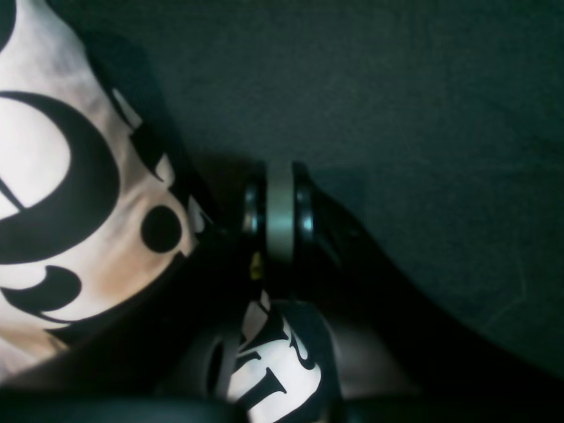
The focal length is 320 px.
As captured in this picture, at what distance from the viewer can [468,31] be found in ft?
0.44

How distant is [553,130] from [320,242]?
136mm

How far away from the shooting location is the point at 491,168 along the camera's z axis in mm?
149

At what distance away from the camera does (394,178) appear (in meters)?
0.15

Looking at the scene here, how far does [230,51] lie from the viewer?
0.459ft

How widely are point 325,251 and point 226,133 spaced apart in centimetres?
9.0

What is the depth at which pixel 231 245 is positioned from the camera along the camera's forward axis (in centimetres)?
7.8

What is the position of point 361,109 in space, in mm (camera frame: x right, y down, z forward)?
(36, -46, 145)

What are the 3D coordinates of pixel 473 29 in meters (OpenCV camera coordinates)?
(0.081, -0.077, 0.135)

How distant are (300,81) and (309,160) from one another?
3.5 centimetres

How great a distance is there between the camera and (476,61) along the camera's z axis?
0.453ft

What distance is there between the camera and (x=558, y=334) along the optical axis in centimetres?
17.0

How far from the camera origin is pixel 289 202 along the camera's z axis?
9.3 centimetres

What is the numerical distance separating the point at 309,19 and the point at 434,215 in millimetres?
106

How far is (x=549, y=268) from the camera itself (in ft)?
0.53

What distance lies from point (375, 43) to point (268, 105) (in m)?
0.05

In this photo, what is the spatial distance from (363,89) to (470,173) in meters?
0.06

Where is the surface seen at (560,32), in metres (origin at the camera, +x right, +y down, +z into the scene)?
(0.119, -0.076, 0.134)
